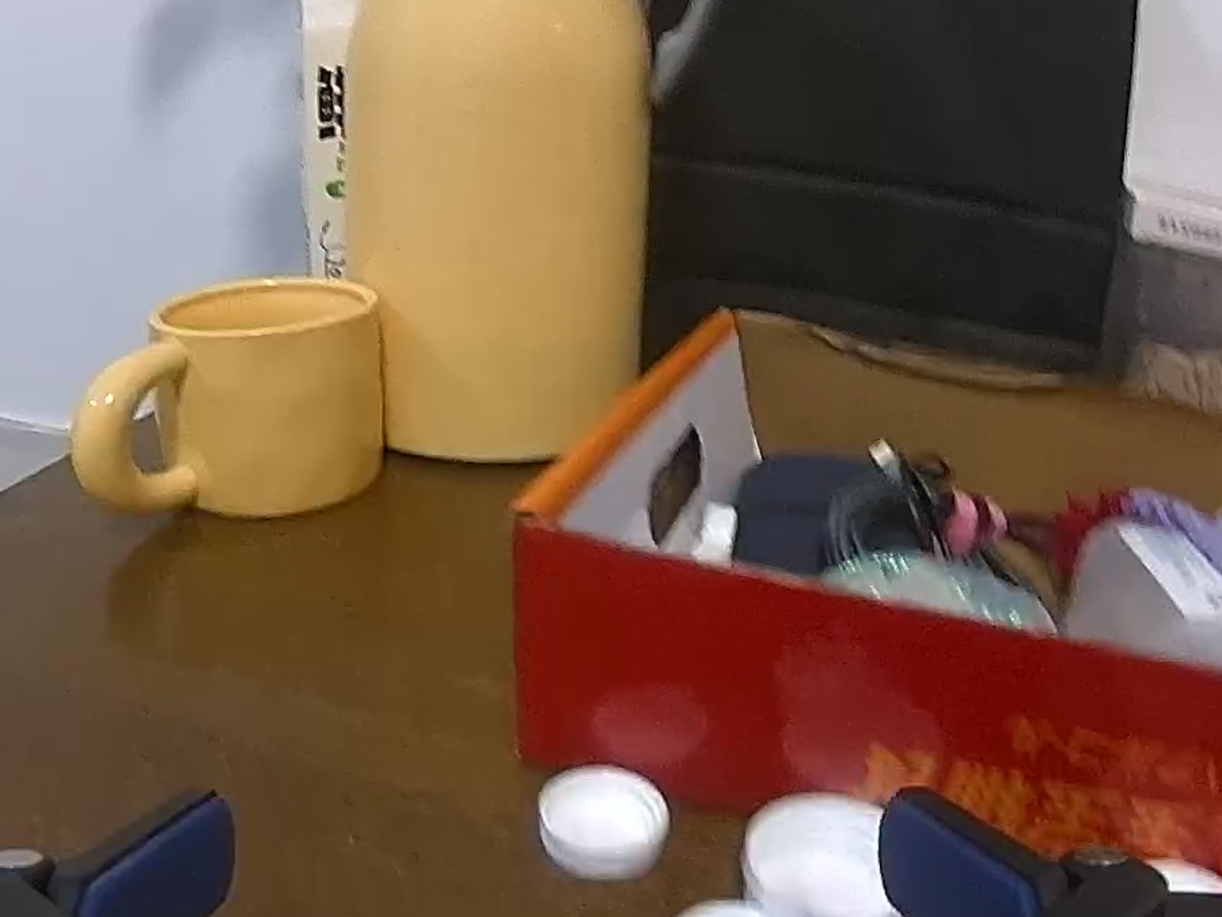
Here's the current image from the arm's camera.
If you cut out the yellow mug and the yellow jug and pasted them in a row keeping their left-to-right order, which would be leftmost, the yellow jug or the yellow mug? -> the yellow mug
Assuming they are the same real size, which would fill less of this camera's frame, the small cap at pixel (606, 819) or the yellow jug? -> the yellow jug
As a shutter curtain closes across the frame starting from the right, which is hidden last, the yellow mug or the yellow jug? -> the yellow mug
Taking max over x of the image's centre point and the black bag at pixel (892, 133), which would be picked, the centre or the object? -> the object
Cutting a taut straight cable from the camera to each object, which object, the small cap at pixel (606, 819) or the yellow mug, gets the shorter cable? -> the small cap
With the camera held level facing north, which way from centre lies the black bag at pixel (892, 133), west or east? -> east
